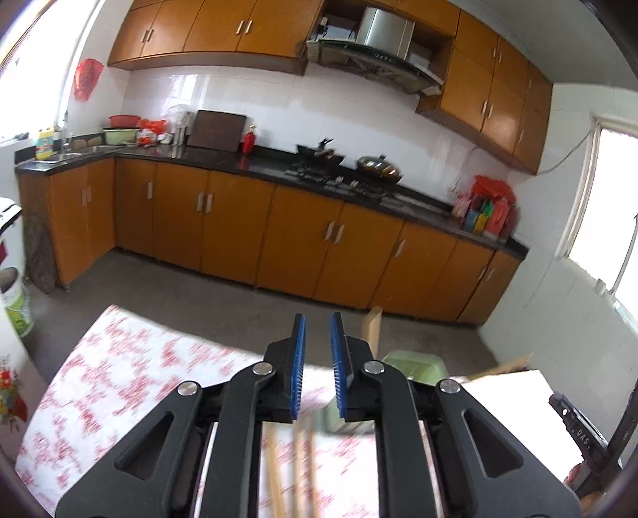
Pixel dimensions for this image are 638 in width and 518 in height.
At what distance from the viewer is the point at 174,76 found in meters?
1.316

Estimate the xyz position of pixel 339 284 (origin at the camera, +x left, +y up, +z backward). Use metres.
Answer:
(-0.132, -0.159, -1.526)

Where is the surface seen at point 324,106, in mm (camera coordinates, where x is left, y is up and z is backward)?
(-44, 1090, -1519)

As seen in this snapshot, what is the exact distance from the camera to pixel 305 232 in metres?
1.357

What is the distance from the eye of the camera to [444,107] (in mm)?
1191

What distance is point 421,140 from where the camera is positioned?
1621 millimetres

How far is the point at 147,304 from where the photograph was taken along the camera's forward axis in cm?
112.9

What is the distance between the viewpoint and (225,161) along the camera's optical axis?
129.1 cm

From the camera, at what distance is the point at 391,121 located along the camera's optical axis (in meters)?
1.568

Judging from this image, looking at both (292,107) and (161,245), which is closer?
(161,245)

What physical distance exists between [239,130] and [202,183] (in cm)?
59.7

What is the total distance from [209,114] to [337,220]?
1.243 metres

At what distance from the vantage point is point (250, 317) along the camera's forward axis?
52.63 inches

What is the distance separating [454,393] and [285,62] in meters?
1.690

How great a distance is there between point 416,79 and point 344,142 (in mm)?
705

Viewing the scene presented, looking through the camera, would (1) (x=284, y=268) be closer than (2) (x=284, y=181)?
No

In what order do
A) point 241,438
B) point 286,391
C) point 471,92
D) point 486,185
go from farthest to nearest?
1. point 486,185
2. point 471,92
3. point 286,391
4. point 241,438
